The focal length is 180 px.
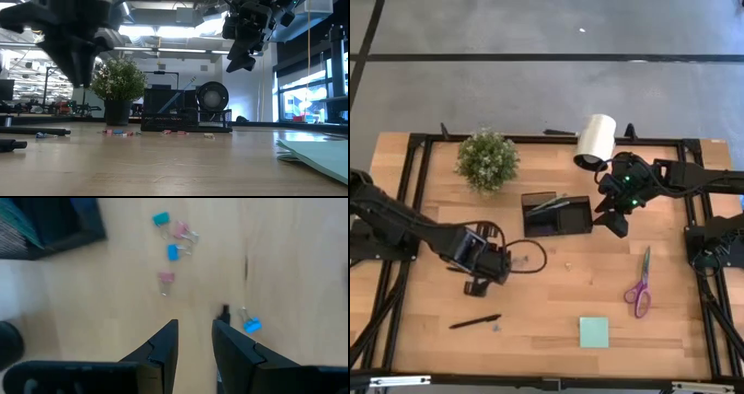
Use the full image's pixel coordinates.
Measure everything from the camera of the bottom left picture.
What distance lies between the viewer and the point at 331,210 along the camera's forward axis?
0.519ft

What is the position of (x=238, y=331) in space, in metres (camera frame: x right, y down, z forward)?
(0.031, 0.017, 0.086)

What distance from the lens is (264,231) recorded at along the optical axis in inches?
6.70

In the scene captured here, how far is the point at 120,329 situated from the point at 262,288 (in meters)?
0.168

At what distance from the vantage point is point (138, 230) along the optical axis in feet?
0.630

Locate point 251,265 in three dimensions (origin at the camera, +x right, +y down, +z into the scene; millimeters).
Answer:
(76, -33, 177)

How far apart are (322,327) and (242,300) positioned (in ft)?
0.269

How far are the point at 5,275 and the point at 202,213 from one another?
0.871 ft

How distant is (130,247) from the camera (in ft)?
0.644

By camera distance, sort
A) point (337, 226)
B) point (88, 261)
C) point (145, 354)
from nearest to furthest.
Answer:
point (145, 354)
point (337, 226)
point (88, 261)

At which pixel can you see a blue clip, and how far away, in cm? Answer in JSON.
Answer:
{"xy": [252, 326], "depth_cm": 18.3}

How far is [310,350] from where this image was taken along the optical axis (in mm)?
179

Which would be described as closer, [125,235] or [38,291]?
[125,235]

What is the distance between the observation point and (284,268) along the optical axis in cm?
17.2

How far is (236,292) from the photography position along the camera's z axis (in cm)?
18.3

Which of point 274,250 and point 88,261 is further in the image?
point 88,261

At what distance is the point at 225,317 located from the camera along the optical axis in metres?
0.187

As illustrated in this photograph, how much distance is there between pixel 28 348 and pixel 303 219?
14.35 inches
